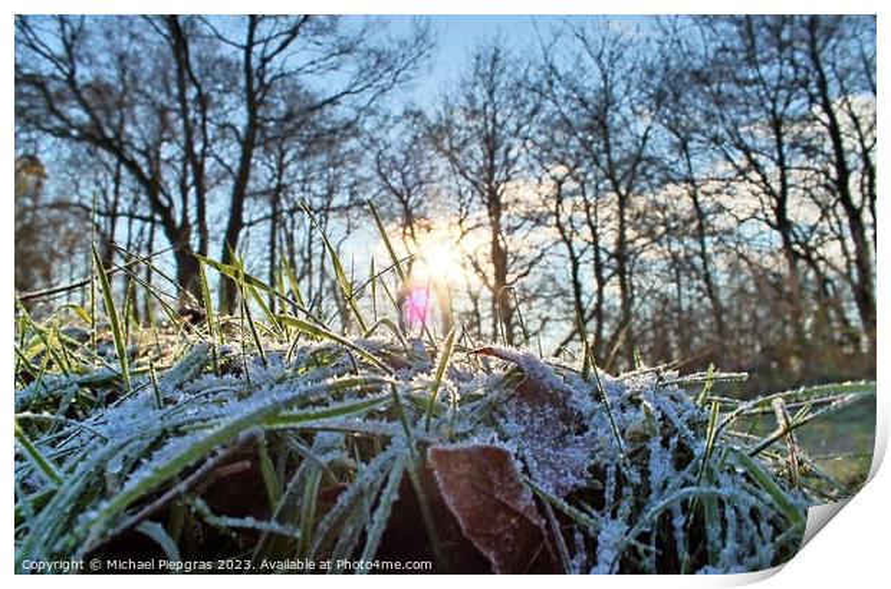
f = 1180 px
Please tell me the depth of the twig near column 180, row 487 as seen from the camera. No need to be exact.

52 centimeters.

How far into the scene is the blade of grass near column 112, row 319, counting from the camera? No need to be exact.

61 centimeters.

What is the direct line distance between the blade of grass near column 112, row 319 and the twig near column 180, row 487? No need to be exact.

12 centimeters.

